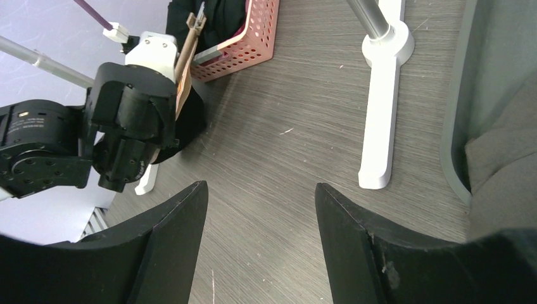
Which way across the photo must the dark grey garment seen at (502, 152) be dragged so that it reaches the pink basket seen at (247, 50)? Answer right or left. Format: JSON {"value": "left"}
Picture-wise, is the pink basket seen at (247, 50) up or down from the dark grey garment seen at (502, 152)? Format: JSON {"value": "up"}
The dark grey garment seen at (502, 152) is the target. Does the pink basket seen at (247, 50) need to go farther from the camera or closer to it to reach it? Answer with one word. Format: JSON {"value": "closer"}
